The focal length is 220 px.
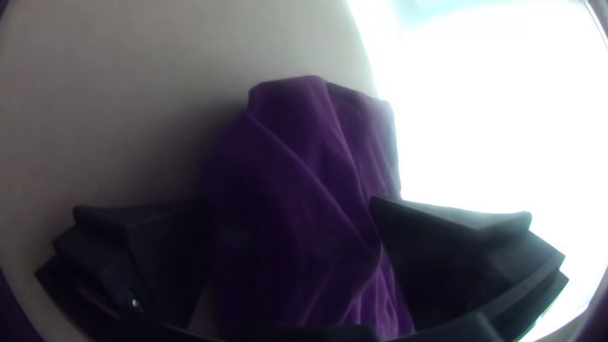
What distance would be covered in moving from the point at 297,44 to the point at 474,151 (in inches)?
23.13

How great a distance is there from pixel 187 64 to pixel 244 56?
46 millimetres

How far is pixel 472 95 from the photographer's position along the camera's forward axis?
19.35 inches

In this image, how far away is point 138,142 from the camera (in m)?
0.071

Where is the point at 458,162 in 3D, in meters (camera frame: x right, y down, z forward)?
(0.445, 0.050, 0.512)

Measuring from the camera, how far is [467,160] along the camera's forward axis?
0.498 m

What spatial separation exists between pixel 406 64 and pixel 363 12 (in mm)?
271

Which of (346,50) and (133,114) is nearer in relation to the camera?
(133,114)

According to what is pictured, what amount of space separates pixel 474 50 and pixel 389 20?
312 mm

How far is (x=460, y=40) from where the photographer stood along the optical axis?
50.1 centimetres

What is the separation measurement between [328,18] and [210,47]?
0.806 feet

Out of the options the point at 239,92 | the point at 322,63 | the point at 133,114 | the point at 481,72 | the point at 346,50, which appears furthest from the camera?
the point at 481,72

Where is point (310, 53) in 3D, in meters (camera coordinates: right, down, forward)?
(0.006, -0.096, 0.214)

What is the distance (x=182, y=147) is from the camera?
0.089 metres

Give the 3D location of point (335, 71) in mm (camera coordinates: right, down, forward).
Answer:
(40, -94, 263)

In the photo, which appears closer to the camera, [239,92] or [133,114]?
[133,114]

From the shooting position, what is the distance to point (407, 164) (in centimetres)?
59.8

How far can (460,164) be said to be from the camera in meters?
0.510

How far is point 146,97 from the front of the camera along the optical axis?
76 mm

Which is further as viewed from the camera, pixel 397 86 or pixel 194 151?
pixel 397 86

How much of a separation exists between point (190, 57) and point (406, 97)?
2.095 feet

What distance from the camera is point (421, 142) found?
577 millimetres

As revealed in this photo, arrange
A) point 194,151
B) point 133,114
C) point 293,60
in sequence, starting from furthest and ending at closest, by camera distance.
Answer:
point 293,60 > point 194,151 > point 133,114
